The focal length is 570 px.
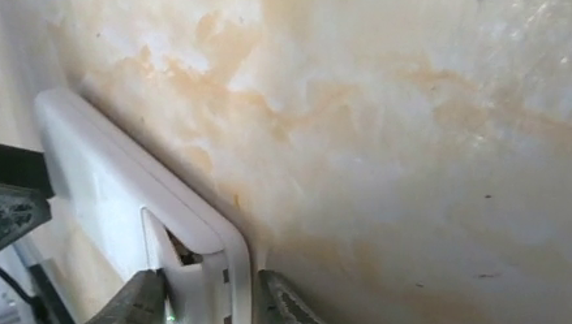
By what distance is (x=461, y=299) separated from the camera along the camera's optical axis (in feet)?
0.319

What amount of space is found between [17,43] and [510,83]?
0.277 metres

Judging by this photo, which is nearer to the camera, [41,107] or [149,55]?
[149,55]

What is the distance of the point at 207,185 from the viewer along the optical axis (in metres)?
0.161

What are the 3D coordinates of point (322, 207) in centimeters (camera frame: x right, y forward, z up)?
(0.7, 12.1, -1.0)

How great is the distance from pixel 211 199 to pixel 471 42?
0.096 meters

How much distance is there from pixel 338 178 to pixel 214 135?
1.84 inches

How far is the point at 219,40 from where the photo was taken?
0.132 m

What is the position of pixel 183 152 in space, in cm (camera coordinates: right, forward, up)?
(-3.1, 16.8, 0.3)

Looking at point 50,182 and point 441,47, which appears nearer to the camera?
point 441,47

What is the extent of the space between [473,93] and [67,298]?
41.6 centimetres

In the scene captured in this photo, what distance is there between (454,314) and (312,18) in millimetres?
58

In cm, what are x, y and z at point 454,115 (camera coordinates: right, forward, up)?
(2.5, 8.8, 0.7)

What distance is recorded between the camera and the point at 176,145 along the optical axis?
170mm

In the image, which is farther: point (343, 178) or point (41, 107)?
point (41, 107)

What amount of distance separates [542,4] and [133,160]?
0.426ft

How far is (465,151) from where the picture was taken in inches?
3.47

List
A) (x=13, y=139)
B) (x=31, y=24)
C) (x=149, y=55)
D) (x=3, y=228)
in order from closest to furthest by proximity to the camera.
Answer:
(x=149, y=55)
(x=3, y=228)
(x=31, y=24)
(x=13, y=139)

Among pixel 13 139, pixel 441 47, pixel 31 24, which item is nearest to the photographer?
pixel 441 47

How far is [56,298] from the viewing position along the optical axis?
44.7 centimetres

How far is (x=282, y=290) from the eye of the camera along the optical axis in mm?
120

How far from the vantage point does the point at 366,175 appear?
0.351 feet

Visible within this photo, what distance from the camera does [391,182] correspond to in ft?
0.335
